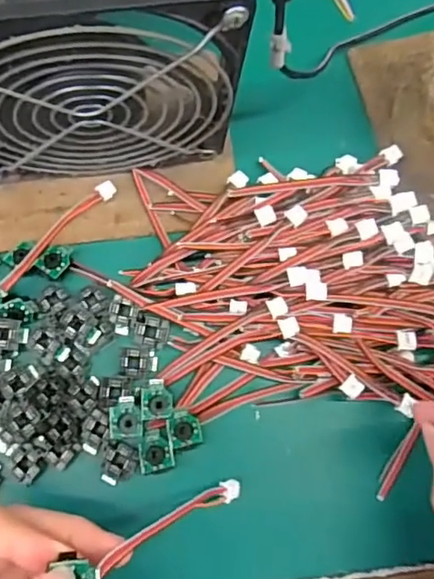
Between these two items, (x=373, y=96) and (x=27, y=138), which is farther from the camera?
(x=373, y=96)

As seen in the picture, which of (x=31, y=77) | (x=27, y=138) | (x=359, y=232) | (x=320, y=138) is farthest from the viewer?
(x=320, y=138)

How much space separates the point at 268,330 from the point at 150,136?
10.1cm

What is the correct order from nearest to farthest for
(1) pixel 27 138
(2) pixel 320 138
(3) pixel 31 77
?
(3) pixel 31 77, (1) pixel 27 138, (2) pixel 320 138

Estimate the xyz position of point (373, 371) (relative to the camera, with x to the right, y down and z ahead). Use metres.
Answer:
(0.067, 0.035, 0.259)

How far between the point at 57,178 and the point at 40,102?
7.3 centimetres

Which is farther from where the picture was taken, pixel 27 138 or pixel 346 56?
pixel 346 56

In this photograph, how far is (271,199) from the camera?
26.7 centimetres

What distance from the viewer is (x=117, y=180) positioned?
279 mm

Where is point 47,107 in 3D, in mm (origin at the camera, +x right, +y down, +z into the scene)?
(-66, -70, 211)

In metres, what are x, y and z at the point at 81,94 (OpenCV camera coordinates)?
(-0.052, -0.074, 0.209)

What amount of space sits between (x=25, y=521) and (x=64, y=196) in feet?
0.495

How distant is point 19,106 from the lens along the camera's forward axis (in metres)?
0.206

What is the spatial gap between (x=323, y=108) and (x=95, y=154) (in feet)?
0.416

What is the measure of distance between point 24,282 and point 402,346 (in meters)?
0.175

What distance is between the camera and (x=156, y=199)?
278 millimetres

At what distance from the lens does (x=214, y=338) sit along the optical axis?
0.854ft

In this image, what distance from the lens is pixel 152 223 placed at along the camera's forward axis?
0.277m

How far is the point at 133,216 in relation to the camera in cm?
27.8

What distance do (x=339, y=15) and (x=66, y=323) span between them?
22.1 cm

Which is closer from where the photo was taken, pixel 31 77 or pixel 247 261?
pixel 31 77

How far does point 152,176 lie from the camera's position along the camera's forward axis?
0.280 meters

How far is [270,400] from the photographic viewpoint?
265 millimetres
